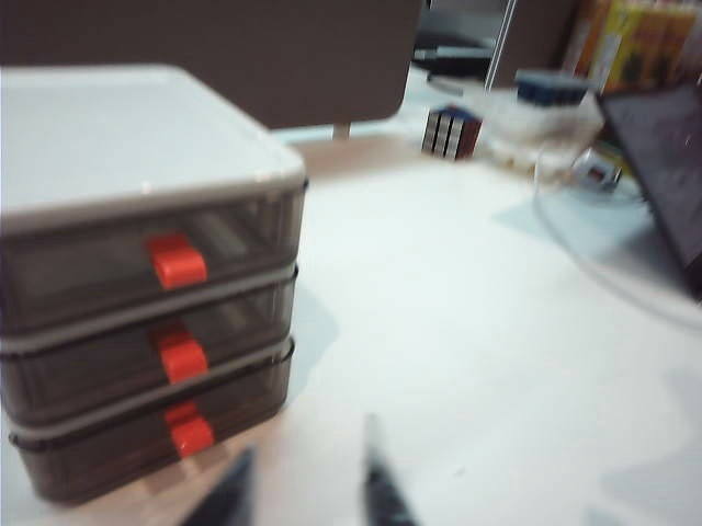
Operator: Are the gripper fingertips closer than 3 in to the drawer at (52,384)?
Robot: no
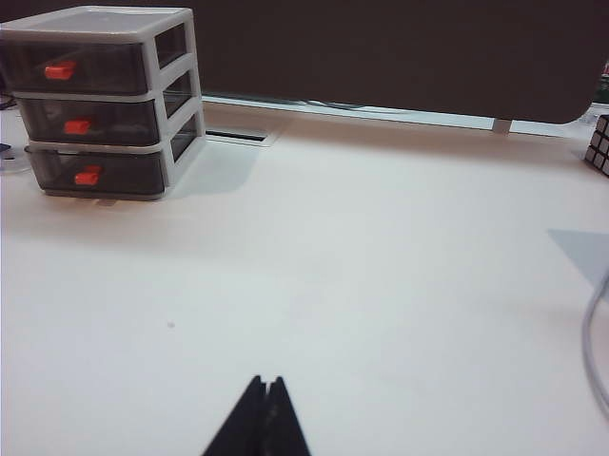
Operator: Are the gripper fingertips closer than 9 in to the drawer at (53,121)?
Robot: no
